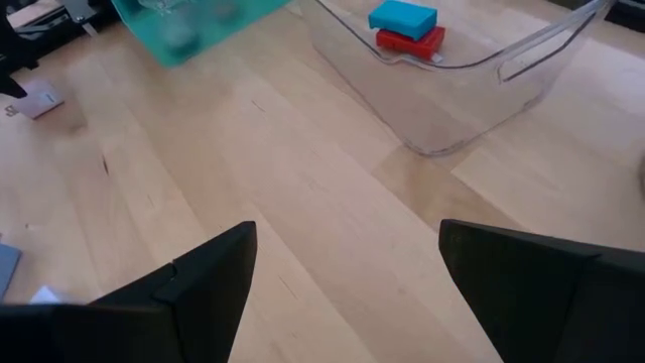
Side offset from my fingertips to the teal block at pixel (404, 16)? right: 7.3 cm
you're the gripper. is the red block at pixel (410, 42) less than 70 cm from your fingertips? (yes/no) yes
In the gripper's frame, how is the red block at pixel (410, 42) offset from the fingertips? right: 7.9 cm / up: 6.9 cm / forward: 26.1 cm
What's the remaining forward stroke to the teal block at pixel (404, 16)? 26.7 cm
